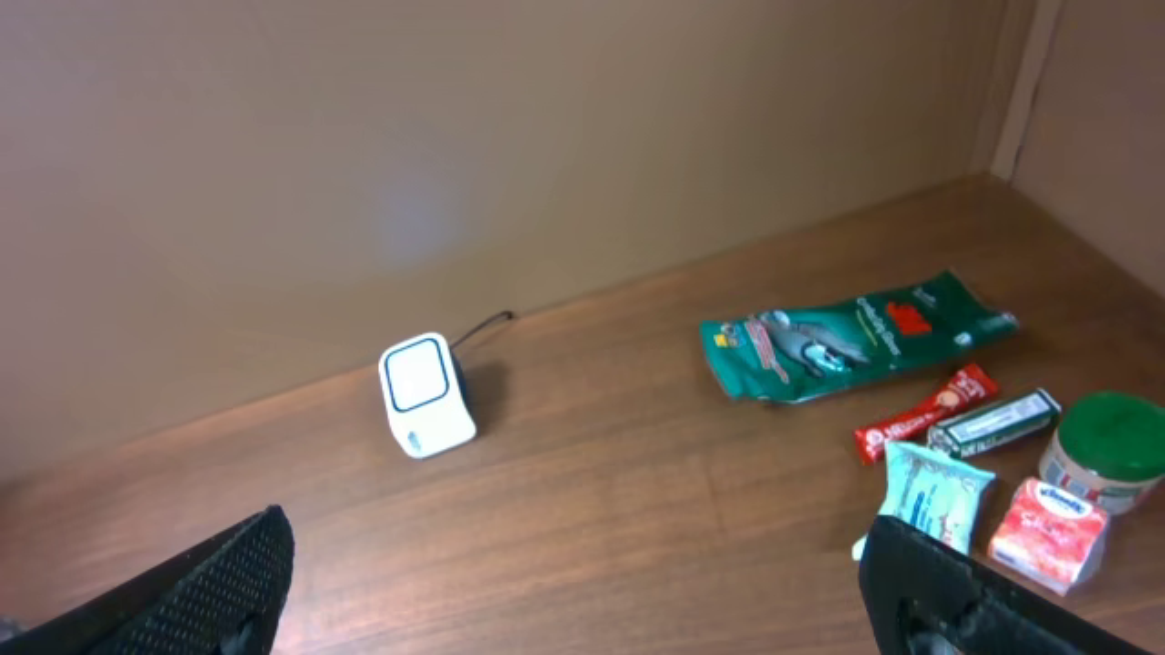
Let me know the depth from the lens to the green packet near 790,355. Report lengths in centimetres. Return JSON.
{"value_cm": 64.1}
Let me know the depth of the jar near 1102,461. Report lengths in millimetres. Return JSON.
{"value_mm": 434}
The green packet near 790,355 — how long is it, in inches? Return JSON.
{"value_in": 11.5}
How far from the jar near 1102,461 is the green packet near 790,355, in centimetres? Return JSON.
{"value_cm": 26.9}
